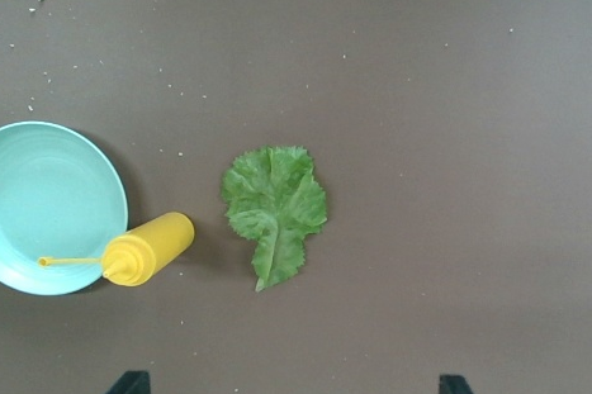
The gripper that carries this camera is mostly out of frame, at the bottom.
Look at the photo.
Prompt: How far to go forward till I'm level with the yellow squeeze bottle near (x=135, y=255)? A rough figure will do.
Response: 265 mm

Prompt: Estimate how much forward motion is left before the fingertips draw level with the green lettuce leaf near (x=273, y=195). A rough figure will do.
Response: 399 mm

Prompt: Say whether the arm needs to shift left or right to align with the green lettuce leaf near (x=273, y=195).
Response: Left

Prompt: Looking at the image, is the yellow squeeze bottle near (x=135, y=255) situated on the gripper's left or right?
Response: Left

